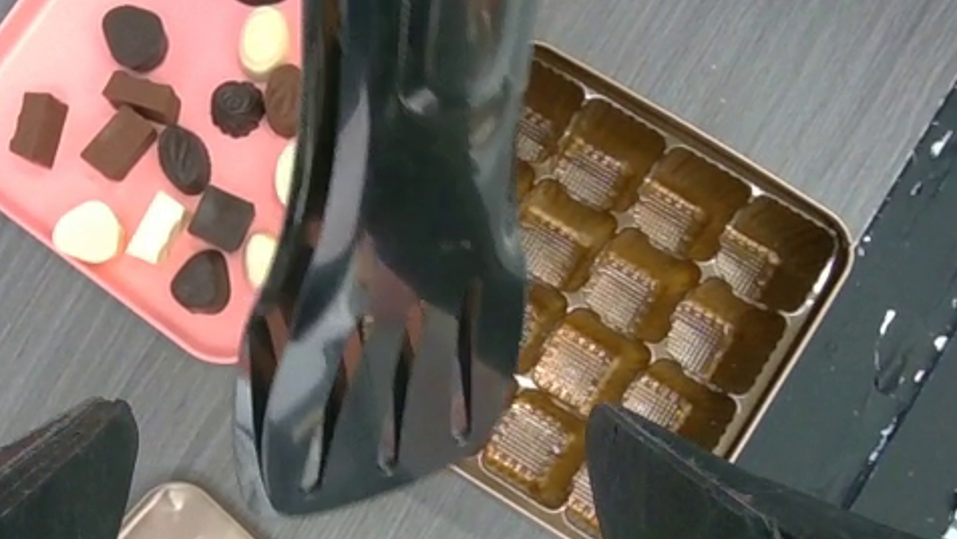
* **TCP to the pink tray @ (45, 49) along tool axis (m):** 0.30
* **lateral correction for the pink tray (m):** left: 0.17
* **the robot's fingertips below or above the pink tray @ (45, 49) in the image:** below
